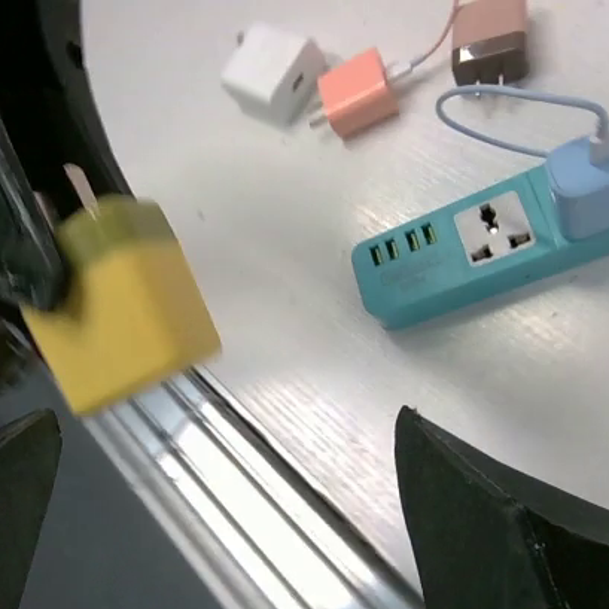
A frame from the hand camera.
Please identify whether the white adapter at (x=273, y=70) or the teal power strip is closer to the gripper's fingertips.
=> The teal power strip.
Is the robot's gripper left of the yellow plug in this frame?
=> Nope.
Imagine the robot picked up the yellow plug and placed it at the teal power strip. Would it have moved the object closer to the camera or farther from the camera?
=> Farther.
Relative to the photo, should the yellow plug be pushed down or up so it arrives at the white adapter?
=> Up.
